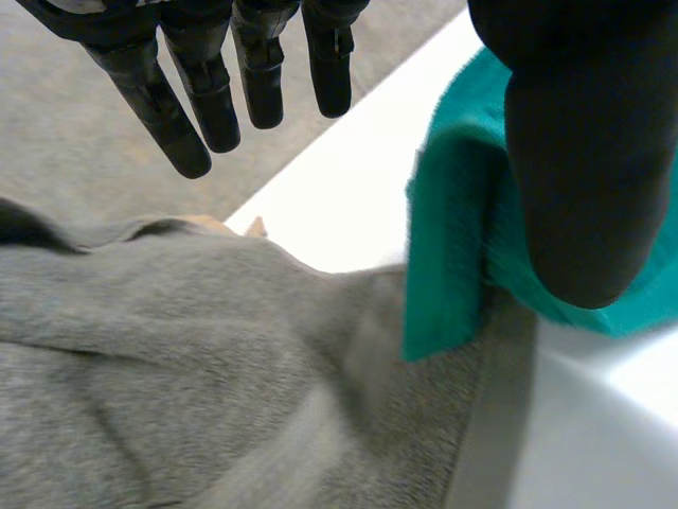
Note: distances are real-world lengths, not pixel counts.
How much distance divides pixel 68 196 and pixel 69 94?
138 mm

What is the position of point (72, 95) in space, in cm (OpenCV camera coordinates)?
(-35.2, -21.3, 54.2)

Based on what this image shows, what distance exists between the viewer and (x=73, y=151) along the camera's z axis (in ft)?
1.853

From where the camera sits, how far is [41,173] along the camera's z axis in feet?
1.853

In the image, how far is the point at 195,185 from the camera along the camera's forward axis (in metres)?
0.626

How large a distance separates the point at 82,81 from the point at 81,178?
12.9cm

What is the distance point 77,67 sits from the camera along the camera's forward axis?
0.533 metres

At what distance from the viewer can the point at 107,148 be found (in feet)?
1.887

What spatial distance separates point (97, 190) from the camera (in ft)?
1.941

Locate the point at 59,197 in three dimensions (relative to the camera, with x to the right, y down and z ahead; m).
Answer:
(-0.395, -0.085, 0.582)

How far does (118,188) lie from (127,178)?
20 mm

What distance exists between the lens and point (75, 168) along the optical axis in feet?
1.879

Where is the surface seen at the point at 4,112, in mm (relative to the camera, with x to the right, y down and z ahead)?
(-430, -186, 529)

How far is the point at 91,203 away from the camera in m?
0.595

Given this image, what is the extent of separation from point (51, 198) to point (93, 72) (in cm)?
18.4

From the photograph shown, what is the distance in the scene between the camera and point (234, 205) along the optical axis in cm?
65.3
